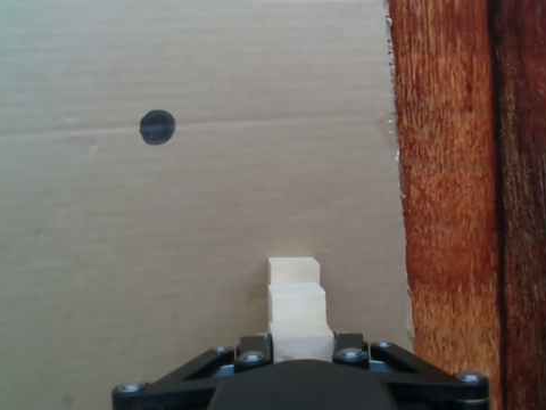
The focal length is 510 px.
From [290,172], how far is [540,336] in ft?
0.712

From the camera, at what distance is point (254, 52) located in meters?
0.331

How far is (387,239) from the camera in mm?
343

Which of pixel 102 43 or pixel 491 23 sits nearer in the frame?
pixel 102 43

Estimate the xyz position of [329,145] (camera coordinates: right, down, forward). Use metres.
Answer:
(0.037, -0.039, 0.337)

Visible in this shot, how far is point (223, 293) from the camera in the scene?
334 mm

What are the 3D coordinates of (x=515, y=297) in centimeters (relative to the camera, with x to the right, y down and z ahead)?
(17.3, 6.6, 35.8)

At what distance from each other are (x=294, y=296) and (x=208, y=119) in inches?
5.11

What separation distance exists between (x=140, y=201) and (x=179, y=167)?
0.103 ft

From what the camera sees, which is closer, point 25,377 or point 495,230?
point 25,377

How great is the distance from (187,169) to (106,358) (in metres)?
0.128

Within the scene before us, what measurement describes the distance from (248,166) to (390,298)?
0.131 meters

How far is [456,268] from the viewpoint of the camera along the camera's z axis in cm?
35.3

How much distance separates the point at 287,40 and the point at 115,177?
0.456ft

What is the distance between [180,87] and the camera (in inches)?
12.90

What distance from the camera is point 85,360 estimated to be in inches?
12.98

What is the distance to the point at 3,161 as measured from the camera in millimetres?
323

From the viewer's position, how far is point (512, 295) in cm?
35.7

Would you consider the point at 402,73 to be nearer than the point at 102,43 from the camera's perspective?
No

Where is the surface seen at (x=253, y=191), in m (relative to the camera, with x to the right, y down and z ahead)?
(-0.013, -0.008, 0.333)

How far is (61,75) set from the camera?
0.323 meters
